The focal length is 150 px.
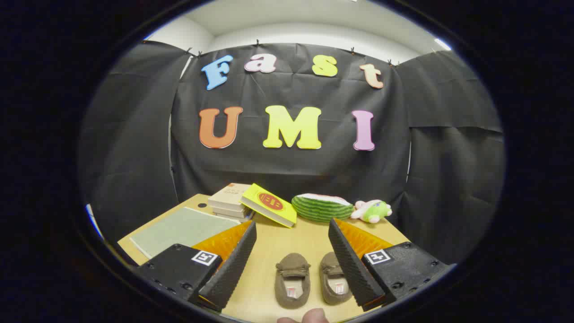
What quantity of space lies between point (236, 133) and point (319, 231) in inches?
32.16

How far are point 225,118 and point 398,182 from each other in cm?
134.3

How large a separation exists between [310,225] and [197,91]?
4.433 ft

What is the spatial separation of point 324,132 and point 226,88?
80.3 centimetres

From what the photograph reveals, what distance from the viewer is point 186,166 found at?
3.047ft

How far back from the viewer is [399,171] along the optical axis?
867mm

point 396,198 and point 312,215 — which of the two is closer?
point 312,215

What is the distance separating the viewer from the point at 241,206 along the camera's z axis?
58.6cm

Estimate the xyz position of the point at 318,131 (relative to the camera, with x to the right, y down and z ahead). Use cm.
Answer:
(15.9, -25.3, 87.6)

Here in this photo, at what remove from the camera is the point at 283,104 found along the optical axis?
86.8 centimetres

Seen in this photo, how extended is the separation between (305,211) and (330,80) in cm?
96.3

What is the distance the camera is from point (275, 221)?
0.64 metres

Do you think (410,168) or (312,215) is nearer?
(312,215)

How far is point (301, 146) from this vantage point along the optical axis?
2.908ft

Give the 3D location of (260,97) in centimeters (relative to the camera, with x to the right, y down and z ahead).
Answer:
(-21.5, -53.8, 86.4)

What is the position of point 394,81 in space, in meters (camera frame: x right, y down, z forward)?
(0.839, -0.811, 0.776)

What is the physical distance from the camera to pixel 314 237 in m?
0.51

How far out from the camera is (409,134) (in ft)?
2.73

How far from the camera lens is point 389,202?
895 mm

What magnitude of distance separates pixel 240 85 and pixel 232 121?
32.3 cm
